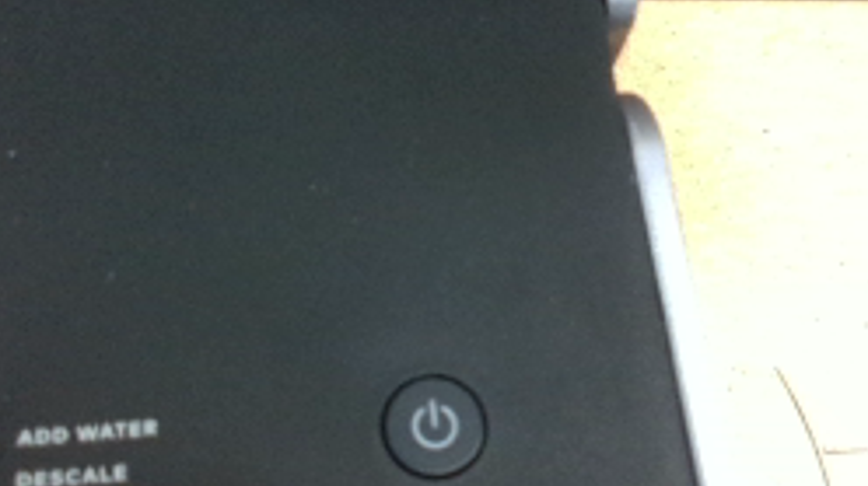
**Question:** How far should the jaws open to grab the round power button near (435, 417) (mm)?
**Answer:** 11 mm

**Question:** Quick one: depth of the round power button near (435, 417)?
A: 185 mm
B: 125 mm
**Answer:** B

